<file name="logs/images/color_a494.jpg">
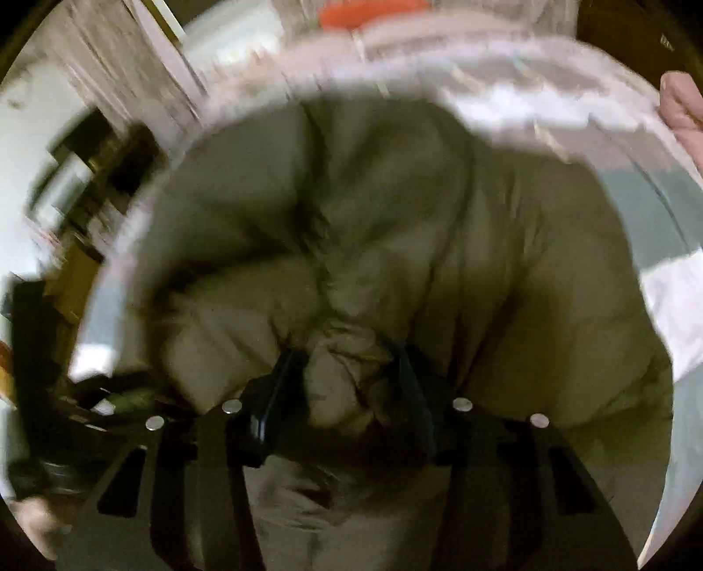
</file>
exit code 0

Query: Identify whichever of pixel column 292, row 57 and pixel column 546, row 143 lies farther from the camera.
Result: pixel column 292, row 57
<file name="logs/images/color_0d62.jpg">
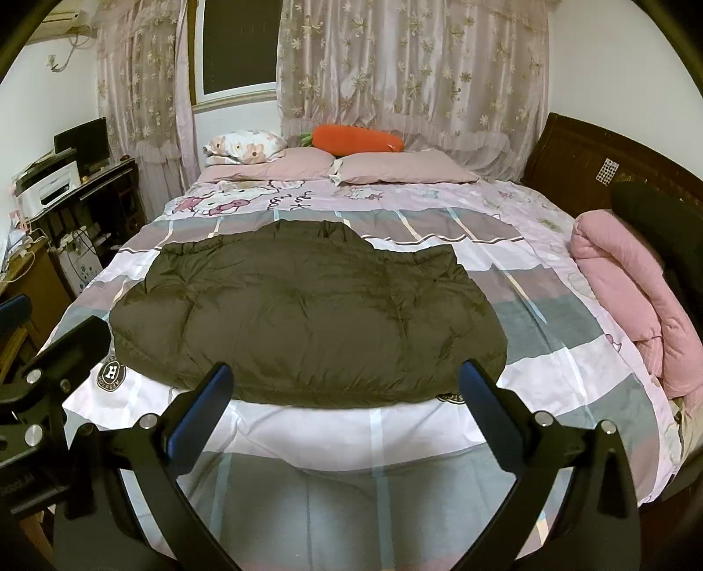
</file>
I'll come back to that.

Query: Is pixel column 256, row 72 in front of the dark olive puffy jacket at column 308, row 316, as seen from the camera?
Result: nope
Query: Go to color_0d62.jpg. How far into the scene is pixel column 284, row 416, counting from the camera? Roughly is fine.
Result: 13 inches
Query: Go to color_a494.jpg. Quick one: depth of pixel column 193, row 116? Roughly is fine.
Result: 43 inches
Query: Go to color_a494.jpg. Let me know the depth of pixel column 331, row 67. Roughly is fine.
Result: 27 inches
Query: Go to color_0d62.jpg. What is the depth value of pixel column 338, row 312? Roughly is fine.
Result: 13 inches
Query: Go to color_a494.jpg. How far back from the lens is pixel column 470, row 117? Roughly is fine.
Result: 14 inches
